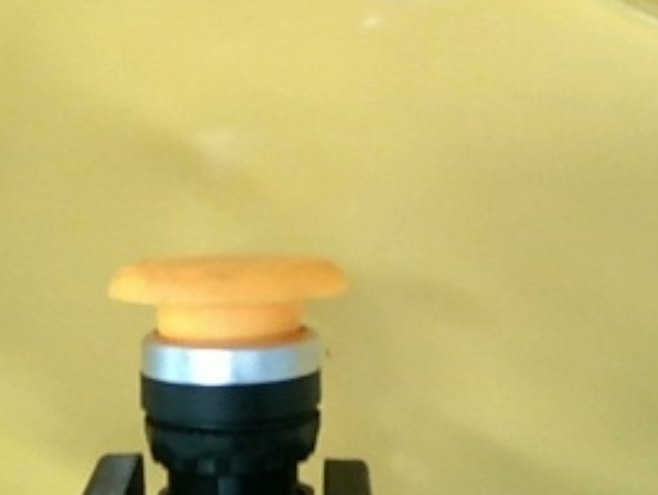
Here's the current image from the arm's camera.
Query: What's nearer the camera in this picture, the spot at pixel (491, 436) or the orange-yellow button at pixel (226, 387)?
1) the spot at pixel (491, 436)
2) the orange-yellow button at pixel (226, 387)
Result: 2
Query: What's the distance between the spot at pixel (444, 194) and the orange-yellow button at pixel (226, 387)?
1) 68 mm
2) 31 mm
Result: 1
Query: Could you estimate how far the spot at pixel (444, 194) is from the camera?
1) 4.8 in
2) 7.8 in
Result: 2
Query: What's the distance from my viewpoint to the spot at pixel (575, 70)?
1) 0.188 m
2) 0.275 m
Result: 1
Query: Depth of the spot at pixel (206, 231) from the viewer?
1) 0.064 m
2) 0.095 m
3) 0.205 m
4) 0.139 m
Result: 3
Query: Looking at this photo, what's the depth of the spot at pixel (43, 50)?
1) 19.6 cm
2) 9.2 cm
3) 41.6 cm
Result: 1
